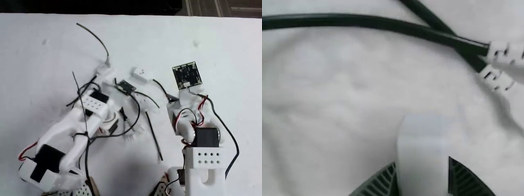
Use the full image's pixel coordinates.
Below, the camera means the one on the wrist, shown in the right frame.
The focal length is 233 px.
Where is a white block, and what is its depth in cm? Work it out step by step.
Pixel: (421, 143)
Edges: (396, 171), (447, 173)
Apparent size = √((447 − 396)² + (173 − 171)²) = 51 px
True size ≈ 2.2 cm
Distance from the camera = focal length × true size ÷ apparent size = 233 × 2.2 ÷ 51 = 10.1 cm
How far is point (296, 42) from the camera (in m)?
0.10
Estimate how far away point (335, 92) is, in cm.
10.8
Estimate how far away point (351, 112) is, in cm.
11.3
